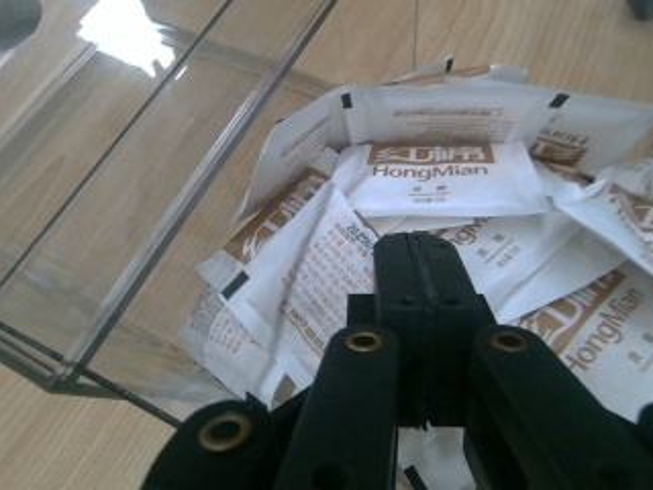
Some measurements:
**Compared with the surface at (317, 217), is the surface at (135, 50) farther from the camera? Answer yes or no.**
Yes

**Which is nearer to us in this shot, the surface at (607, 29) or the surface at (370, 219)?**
The surface at (370, 219)

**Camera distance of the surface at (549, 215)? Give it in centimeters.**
Approximately 12.5 cm

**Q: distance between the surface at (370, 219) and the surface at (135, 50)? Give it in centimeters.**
Approximately 20.4 cm

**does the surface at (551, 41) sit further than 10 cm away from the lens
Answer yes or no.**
Yes

